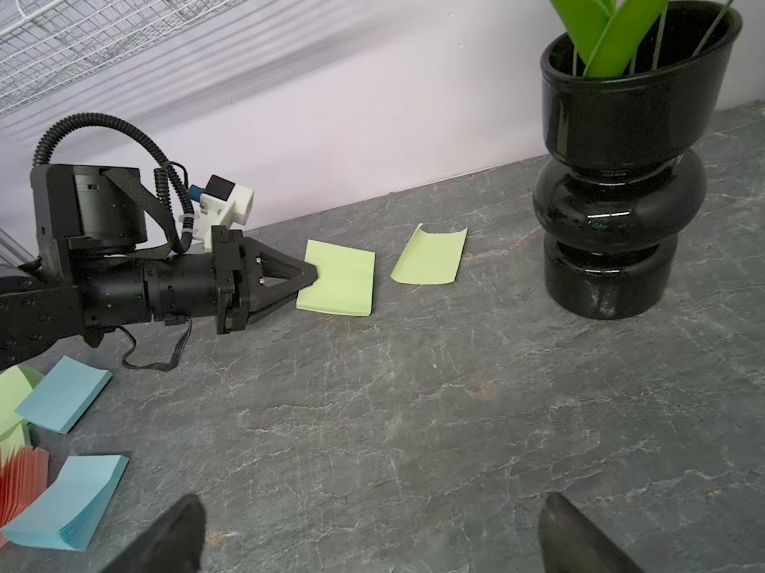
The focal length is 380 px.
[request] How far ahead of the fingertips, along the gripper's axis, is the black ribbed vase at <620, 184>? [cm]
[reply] about 18.6 cm
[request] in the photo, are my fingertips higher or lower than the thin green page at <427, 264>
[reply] lower
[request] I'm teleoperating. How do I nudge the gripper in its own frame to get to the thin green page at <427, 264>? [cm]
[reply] 6.3 cm to the right, 6.5 cm down and 32.9 cm forward
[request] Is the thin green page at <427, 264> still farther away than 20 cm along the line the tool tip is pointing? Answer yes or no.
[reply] yes
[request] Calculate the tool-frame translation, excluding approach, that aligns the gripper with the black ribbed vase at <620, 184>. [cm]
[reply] 15.8 cm to the right and 4.2 cm up
